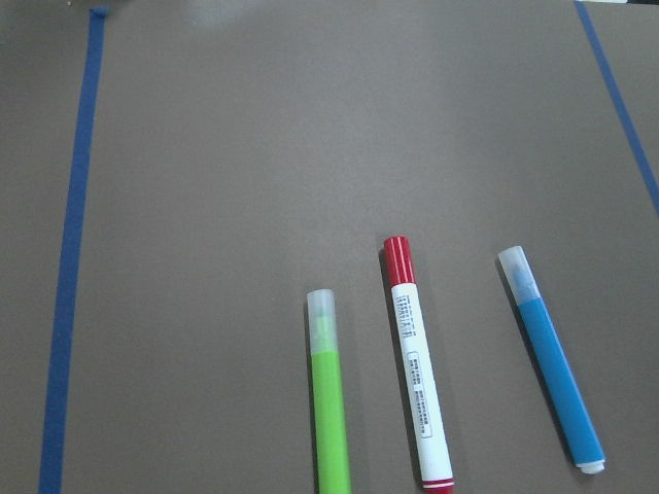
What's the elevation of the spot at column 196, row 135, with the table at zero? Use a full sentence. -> Measured up from the table, the spot at column 196, row 135 is at 0.0 cm.
